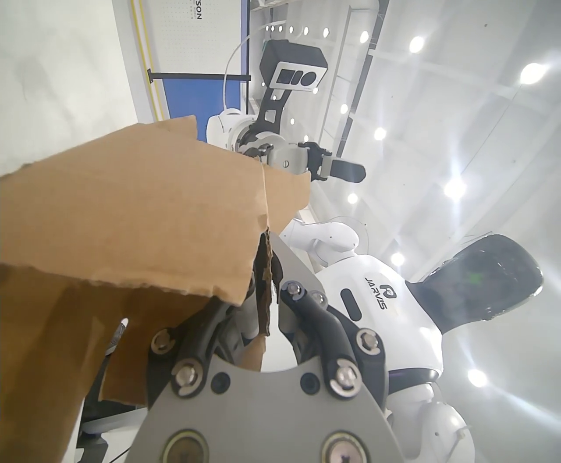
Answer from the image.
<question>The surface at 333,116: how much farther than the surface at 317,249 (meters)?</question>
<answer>4.63</answer>
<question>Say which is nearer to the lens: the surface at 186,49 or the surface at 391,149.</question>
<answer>surface at 186,49</answer>
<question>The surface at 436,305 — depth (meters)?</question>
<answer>0.48</answer>
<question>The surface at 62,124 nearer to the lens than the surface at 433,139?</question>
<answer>yes</answer>
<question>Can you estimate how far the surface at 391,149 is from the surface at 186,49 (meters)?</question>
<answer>4.00</answer>
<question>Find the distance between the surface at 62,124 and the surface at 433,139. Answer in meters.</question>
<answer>4.81</answer>
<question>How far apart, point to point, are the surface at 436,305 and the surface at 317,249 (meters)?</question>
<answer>0.32</answer>
